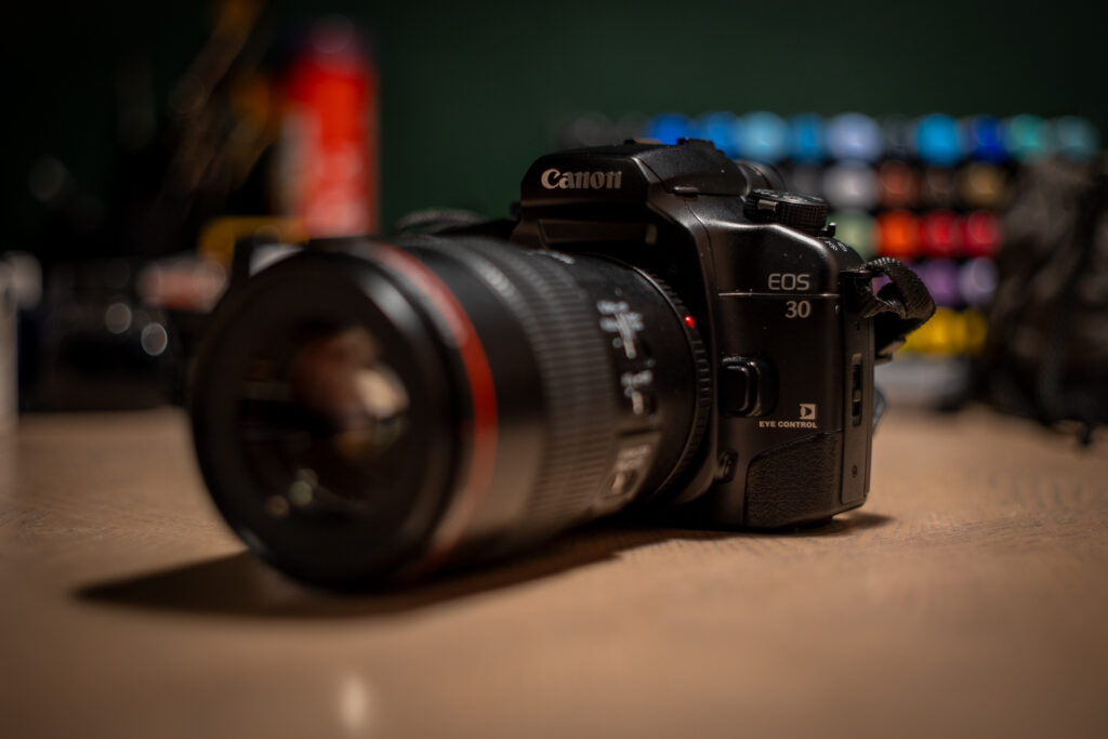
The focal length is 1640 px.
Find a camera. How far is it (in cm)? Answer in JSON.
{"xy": [551, 372], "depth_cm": 40.0}
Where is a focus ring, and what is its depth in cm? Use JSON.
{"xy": [558, 377], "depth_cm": 40.2}
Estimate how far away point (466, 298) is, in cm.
39.3
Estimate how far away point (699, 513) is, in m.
0.492
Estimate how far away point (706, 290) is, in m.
0.476
